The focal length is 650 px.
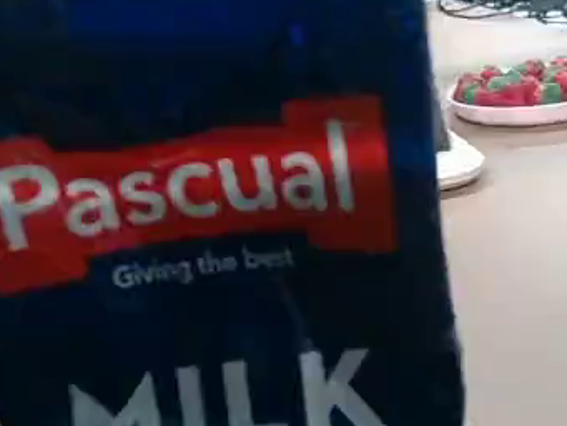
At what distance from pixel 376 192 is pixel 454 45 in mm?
1067

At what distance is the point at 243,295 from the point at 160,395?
0.02m

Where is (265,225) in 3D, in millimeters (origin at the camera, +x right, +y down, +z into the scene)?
(-2, 2, 80)

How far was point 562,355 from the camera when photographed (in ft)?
0.95

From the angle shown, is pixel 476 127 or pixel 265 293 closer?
pixel 265 293

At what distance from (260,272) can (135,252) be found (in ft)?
0.05

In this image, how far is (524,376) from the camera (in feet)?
0.93

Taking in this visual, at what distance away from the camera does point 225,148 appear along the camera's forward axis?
0.08 m

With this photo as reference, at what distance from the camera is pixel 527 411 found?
26.3cm

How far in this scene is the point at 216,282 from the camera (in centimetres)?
8.4

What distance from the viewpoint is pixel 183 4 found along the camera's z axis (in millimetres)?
71

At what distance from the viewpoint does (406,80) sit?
0.07 metres

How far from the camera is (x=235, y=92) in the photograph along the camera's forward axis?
75 mm

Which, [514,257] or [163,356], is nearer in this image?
[163,356]

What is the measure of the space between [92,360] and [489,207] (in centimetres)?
41.0

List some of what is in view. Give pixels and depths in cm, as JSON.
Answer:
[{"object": "carton", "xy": [202, 262], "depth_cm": 8.3}]

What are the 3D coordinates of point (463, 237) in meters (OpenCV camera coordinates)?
(0.120, 0.016, 0.424)

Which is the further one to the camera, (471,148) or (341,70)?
(471,148)
